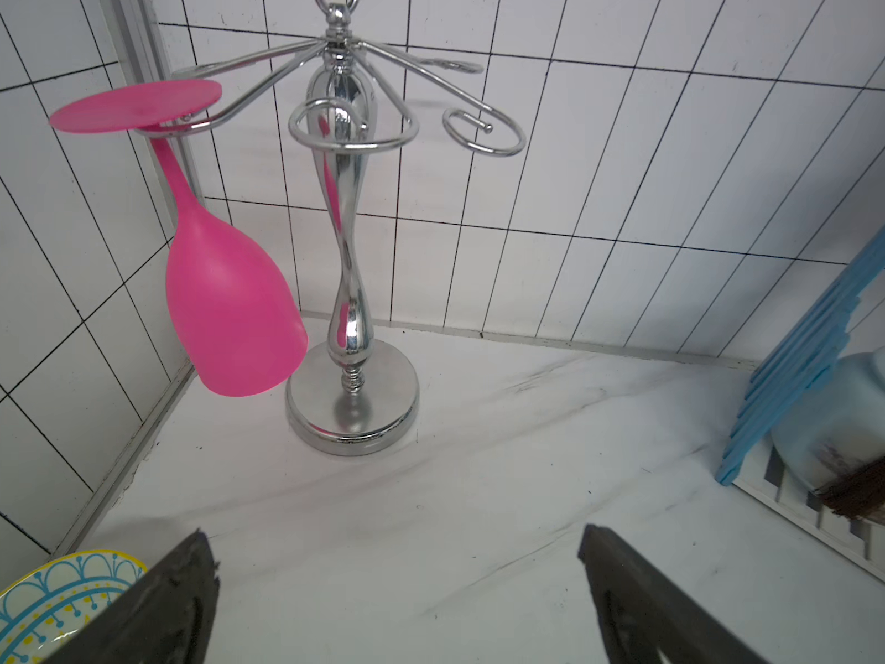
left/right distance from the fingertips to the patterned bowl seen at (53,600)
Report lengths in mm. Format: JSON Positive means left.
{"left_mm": 218}
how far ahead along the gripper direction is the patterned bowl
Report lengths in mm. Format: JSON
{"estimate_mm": 80}
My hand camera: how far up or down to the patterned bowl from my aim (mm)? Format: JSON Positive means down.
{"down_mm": 166}
